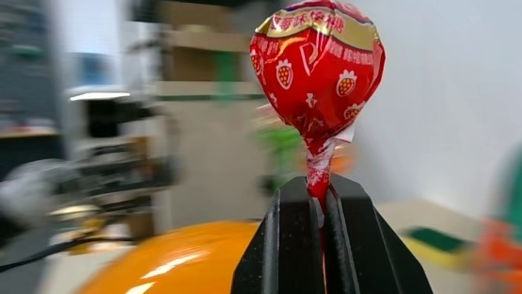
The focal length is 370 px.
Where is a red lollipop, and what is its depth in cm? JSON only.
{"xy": [318, 60], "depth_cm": 7.9}
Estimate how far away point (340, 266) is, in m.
0.065
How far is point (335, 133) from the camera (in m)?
0.087
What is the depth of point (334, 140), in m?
0.088
